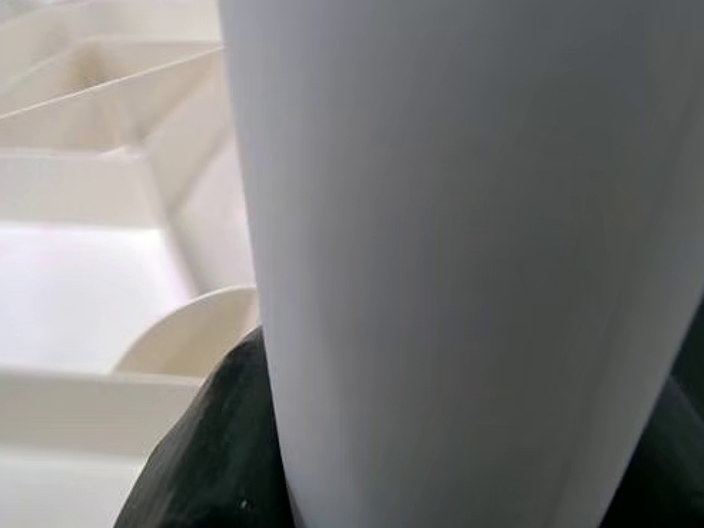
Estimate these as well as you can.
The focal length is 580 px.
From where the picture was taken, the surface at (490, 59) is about 4.2 centimeters away.
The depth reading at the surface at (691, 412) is 5.9 centimeters.
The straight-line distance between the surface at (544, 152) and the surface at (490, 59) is 0.9 centimeters.
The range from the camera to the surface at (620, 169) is 4.7 centimeters.
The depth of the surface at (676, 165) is 4.8 centimeters.
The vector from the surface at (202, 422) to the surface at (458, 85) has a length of 4.3 centimeters.
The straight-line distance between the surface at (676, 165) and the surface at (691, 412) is 2.8 centimeters.
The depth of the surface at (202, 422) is 6.2 centimeters.
